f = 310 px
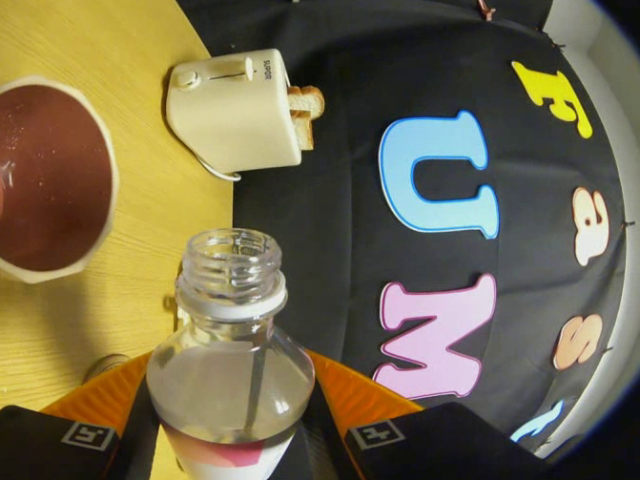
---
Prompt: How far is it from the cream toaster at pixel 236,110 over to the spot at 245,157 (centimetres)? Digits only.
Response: 12.3

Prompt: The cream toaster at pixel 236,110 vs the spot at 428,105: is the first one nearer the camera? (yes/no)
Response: yes

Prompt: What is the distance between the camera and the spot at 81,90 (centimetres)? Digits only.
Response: 19.5

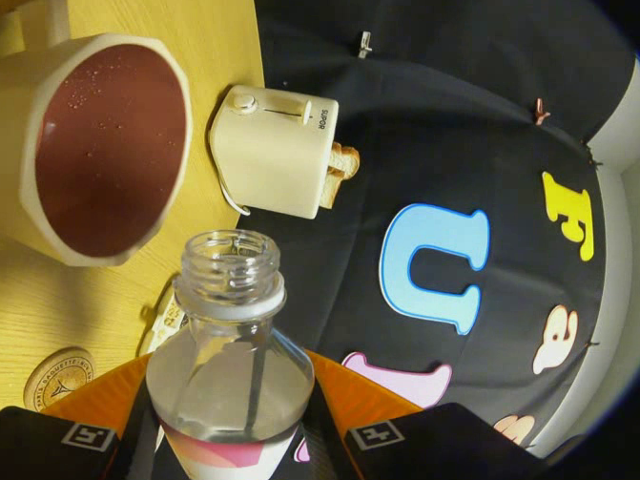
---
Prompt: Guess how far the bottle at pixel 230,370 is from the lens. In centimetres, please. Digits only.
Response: 9.3

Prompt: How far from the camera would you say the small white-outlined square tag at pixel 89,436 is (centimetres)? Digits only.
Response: 5.2

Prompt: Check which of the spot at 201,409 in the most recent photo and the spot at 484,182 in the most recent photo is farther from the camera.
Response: spot at 484,182 in the most recent photo

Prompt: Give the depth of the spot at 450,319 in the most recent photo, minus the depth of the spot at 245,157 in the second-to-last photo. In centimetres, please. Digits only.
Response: 18.9

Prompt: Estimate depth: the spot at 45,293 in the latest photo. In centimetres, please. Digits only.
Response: 14.7

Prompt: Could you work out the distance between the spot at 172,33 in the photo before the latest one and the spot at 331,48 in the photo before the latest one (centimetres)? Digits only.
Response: 51.1

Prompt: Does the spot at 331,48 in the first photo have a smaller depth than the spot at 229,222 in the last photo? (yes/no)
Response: no

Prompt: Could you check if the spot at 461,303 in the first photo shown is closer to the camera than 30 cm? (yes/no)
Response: no

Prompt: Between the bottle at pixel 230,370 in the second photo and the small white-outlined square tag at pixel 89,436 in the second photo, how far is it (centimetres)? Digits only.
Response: 5.3

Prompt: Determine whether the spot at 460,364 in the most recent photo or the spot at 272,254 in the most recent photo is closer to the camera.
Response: spot at 272,254 in the most recent photo

